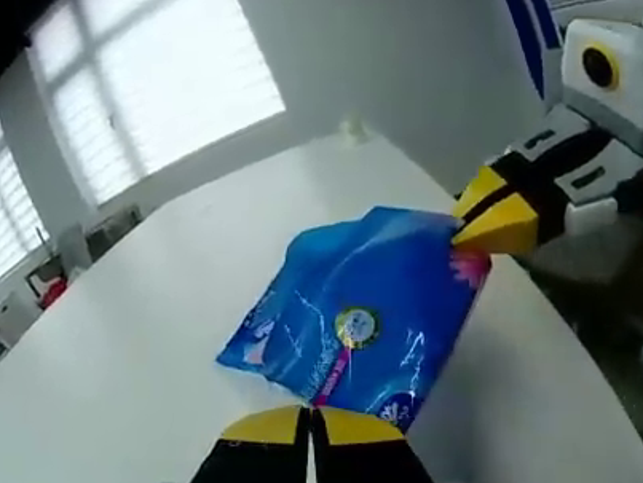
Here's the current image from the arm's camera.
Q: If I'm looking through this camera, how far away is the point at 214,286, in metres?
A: approximately 0.481 m
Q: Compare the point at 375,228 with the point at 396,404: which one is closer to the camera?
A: the point at 396,404
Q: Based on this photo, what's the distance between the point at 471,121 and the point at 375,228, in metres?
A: approximately 2.049 m
